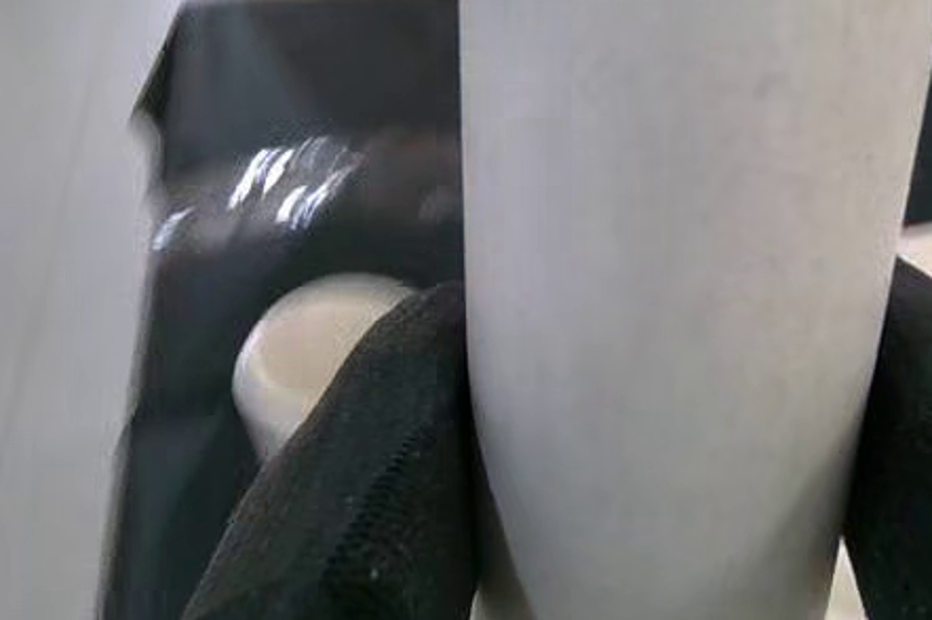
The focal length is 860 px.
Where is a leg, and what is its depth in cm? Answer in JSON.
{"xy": [688, 136], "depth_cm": 5.6}
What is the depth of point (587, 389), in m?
0.064
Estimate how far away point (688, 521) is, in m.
0.067
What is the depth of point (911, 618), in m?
0.066
